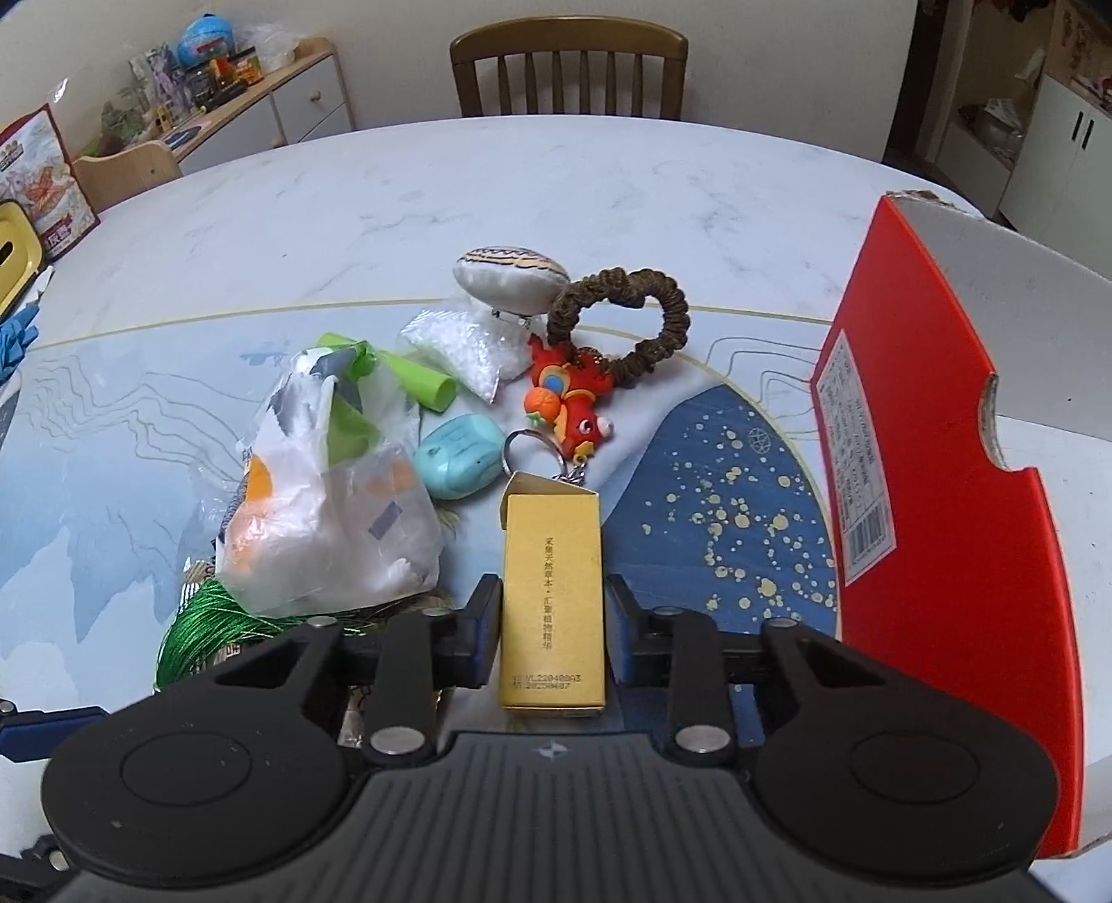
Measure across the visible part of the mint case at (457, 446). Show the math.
Physical size ≈ 3.3 cm
Edge pixels: (444, 421), (481, 490)
Size in pixels = √((481 - 444)² + (490 - 421)²) = 78 px
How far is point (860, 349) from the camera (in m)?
0.176
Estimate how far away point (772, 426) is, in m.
0.224
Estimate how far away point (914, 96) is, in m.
1.771
